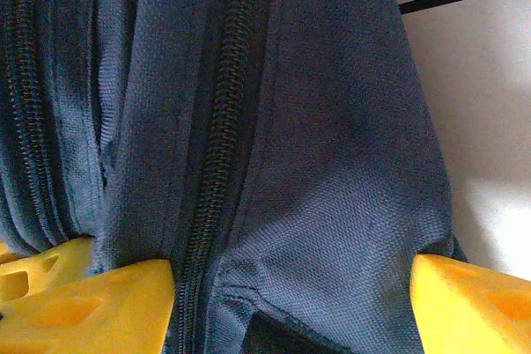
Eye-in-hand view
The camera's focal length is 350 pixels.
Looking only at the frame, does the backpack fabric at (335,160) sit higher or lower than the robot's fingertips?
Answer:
higher
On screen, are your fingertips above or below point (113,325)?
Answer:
above
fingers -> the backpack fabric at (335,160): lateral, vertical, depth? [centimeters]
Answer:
right: 1.2 centimeters, up: 2.6 centimeters, forward: 1.5 centimeters
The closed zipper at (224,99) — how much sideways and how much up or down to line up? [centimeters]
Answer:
left: 1.6 centimeters, up: 4.4 centimeters
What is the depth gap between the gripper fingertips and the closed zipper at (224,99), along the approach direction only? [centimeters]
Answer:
approximately 1.6 centimeters
